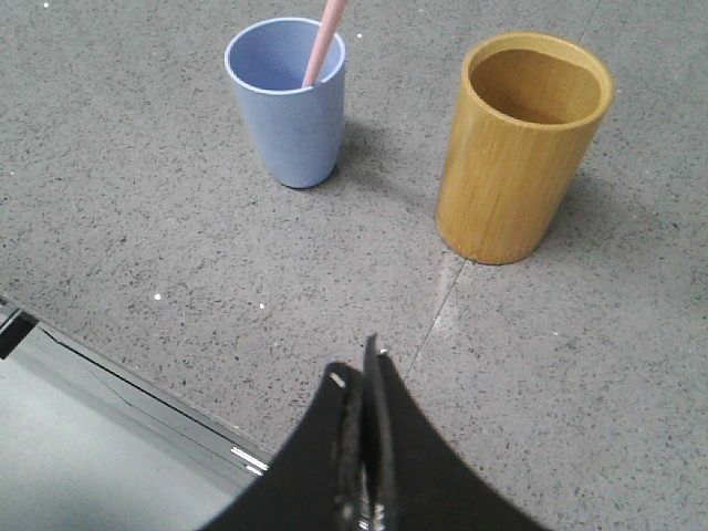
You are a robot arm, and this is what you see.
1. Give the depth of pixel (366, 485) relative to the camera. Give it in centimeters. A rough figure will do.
10cm
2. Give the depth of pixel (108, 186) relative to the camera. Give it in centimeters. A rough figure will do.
44cm
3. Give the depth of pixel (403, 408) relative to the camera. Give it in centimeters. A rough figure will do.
9cm
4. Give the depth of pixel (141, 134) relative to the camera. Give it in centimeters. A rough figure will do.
47cm
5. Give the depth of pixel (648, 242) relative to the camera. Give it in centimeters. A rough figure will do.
40cm
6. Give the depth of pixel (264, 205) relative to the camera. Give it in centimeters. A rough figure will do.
42cm
